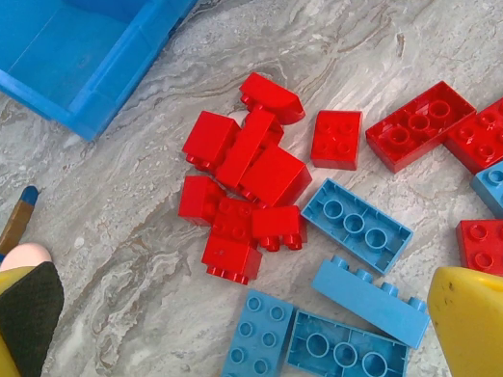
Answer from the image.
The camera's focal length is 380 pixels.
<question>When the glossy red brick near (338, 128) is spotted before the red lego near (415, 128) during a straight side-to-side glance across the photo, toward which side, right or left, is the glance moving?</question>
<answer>Right</answer>
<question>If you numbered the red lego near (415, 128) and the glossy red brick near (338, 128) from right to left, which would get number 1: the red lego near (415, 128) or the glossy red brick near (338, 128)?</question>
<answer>The red lego</answer>
